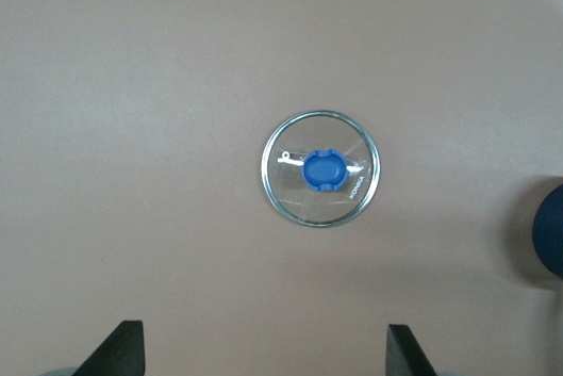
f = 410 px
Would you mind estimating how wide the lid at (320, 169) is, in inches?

6.8 inches

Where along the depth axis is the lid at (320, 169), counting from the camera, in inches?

21.9 inches

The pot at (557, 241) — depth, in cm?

56.7 centimetres

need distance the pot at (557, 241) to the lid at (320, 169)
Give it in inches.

13.5 inches

